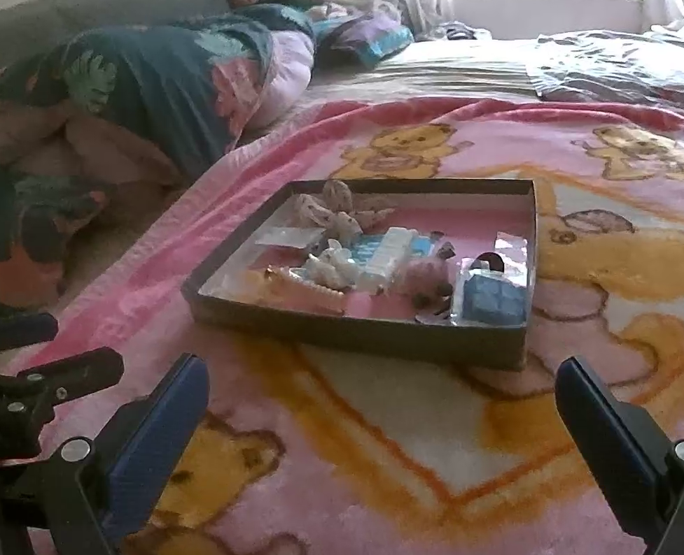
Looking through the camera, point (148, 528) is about 221 mm away.
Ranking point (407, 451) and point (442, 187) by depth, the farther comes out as point (442, 187).
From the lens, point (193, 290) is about 396 mm away.
